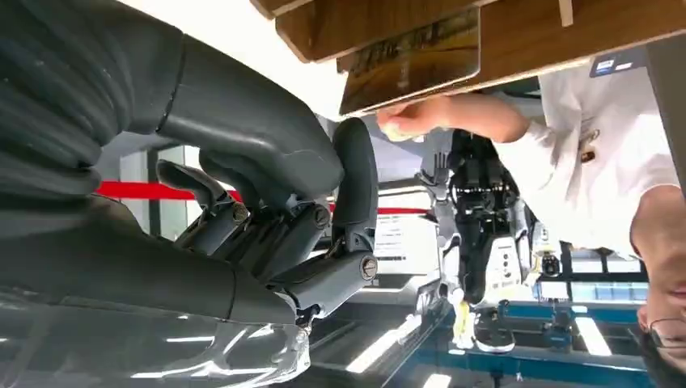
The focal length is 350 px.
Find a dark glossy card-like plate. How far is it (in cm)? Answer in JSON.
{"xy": [408, 61], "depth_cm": 13.6}
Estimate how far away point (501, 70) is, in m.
0.15
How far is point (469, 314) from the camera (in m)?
1.99
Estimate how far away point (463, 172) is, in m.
1.99
